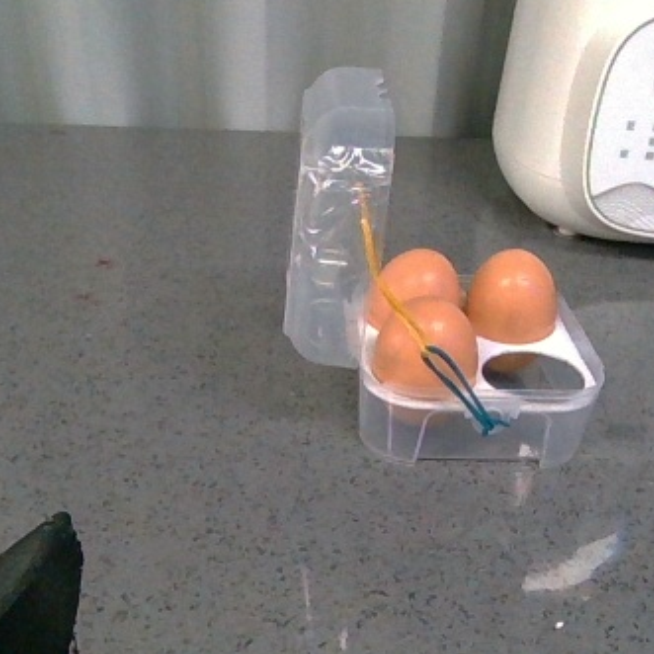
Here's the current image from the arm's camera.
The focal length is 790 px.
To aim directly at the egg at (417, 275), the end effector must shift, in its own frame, down.
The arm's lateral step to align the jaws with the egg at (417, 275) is 1.1 inches to the right.
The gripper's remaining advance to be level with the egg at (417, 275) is 9.4 inches.
